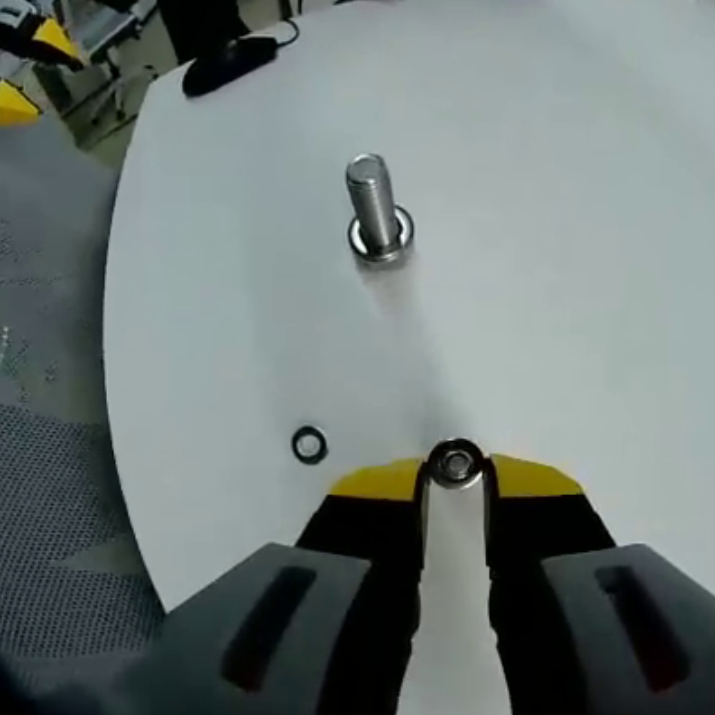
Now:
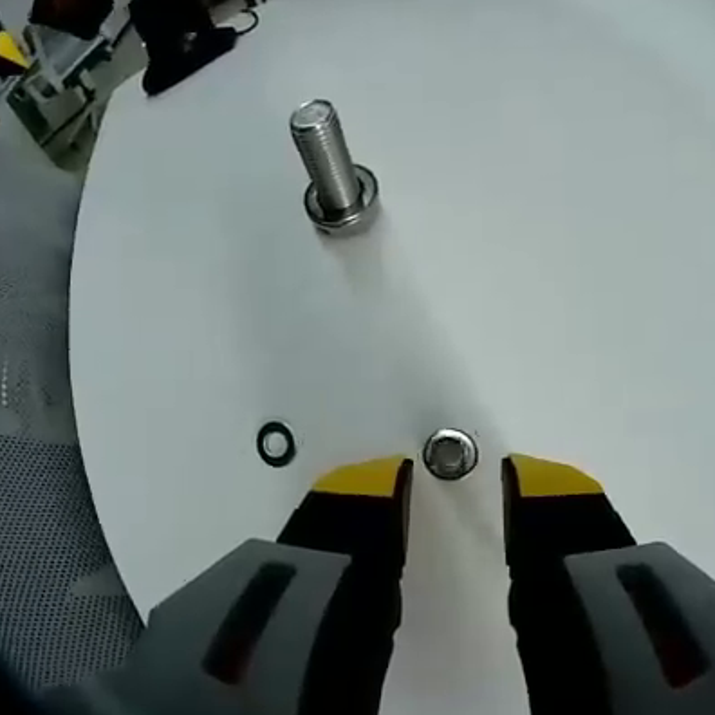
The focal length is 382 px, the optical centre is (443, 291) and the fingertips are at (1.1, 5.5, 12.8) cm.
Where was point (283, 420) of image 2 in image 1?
[316, 425]
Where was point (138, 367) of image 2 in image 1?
[173, 367]
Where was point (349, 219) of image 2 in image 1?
[387, 256]
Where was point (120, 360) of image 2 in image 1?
[154, 358]
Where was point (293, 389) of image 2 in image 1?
[326, 398]
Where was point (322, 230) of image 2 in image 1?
[361, 261]
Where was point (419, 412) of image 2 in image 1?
[430, 421]
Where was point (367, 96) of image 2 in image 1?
[402, 125]
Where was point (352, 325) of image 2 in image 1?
[383, 347]
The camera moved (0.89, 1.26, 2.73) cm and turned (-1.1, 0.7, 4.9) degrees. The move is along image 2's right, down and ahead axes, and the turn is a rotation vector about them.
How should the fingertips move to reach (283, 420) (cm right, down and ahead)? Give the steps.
Same point in image 1: (316, 425)
Lens distortion: too large to triangulate
Depth ~ 14.4 cm
Right of the camera ~ -6.7 cm
Down from the camera ~ 5.5 cm
From the fingertips = (right, down, depth) - fingertips = (-6.7, 5.5, 14.4) - (1.1, 5.5, 12.8) = (-7.8, 0.0, 1.6) cm
Between the fingers? no
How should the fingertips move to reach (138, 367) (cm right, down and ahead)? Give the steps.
Same point in image 1: (173, 367)
Lens distortion: too large to triangulate
Depth ~ 15.3 cm
Right of the camera ~ -16.4 cm
Down from the camera ~ 4.1 cm
From the fingertips = (right, down, depth) - fingertips = (-16.4, 4.1, 15.3) - (1.1, 5.5, 12.8) = (-17.5, -1.4, 2.5) cm
Between the fingers? no
